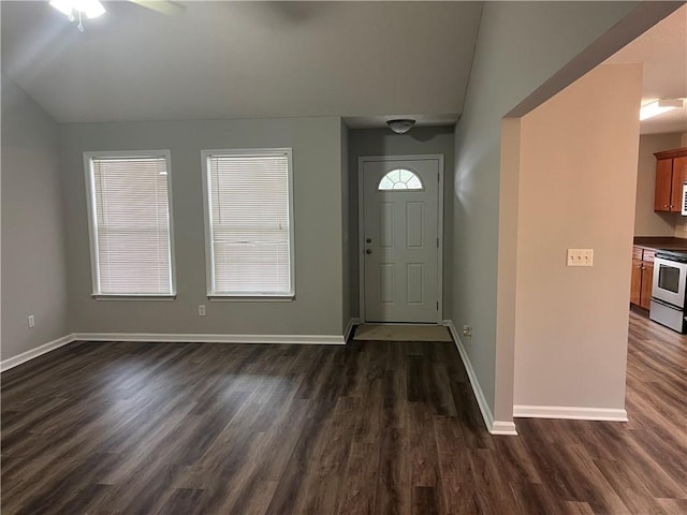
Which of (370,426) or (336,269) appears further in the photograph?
(336,269)

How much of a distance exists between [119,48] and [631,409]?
5030 millimetres

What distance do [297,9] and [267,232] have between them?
219 centimetres

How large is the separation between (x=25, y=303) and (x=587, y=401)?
16.3 ft

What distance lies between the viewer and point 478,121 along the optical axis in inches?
133

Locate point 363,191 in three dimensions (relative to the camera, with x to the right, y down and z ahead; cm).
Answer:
(25, -82, 533)

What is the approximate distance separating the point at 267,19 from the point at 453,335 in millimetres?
3667

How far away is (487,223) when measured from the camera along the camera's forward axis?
9.75 feet

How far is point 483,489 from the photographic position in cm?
219

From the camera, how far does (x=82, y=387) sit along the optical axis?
11.6 feet

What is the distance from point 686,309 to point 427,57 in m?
4.02

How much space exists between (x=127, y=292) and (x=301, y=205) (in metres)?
2.21

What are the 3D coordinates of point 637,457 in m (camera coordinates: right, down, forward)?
(1.68, 1.15, 2.46)

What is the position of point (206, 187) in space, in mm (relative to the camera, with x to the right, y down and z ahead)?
(-1472, -756, 4621)

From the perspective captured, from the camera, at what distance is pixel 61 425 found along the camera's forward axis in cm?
290

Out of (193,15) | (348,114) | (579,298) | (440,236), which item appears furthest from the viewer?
(440,236)

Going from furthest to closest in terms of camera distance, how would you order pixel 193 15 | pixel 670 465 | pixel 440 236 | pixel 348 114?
pixel 440 236, pixel 348 114, pixel 193 15, pixel 670 465

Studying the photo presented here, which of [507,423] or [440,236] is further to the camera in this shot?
[440,236]

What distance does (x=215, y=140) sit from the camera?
457 cm

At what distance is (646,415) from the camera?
296 centimetres

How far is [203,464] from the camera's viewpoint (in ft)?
8.00

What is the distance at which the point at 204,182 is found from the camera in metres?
4.62

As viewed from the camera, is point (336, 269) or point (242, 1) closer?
point (242, 1)
